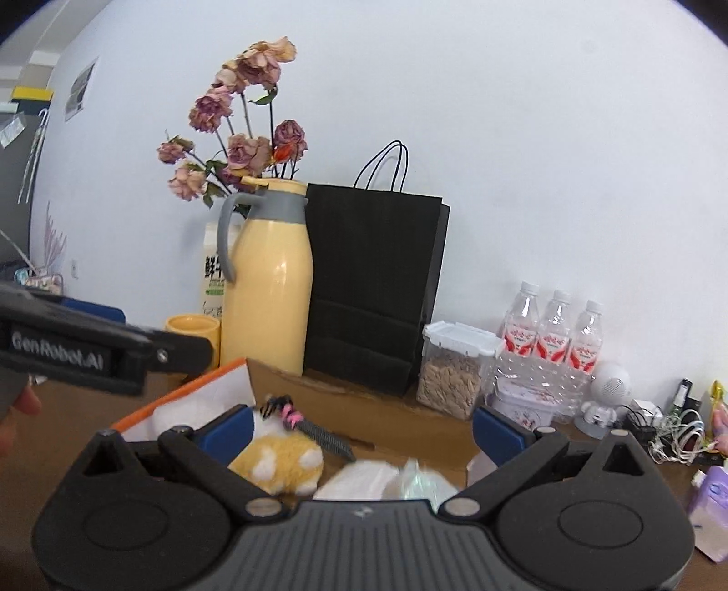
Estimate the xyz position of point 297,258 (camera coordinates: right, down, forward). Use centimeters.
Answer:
(-9.6, -10.0, 47.2)

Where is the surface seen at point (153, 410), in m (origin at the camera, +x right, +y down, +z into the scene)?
(-0.200, 0.078, 0.269)

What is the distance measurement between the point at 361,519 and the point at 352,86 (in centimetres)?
76.3

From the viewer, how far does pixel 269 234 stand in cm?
44.9

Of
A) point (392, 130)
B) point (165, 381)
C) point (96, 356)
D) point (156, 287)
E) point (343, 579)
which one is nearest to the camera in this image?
point (343, 579)

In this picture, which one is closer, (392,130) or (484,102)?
(484,102)

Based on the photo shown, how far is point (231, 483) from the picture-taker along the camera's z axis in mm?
62

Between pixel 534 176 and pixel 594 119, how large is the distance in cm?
18.9

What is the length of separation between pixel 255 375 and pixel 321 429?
14.2cm

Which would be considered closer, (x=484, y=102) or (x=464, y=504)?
(x=464, y=504)

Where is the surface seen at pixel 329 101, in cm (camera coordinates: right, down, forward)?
(-7.7, -48.9, 61.0)

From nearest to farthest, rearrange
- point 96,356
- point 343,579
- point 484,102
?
point 343,579, point 96,356, point 484,102

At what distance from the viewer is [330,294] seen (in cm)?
58.1

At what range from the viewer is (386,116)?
1.897ft

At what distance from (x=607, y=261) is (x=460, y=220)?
28.9 centimetres

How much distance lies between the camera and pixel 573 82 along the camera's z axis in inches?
16.76

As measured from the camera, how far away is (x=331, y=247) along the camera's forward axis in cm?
56.9

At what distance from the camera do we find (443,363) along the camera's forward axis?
505 millimetres

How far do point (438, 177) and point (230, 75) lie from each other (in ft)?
1.410

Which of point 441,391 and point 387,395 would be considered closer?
point 441,391

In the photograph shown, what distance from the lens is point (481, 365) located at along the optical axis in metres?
0.475

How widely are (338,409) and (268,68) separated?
0.467 metres

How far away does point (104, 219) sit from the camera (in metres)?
0.987
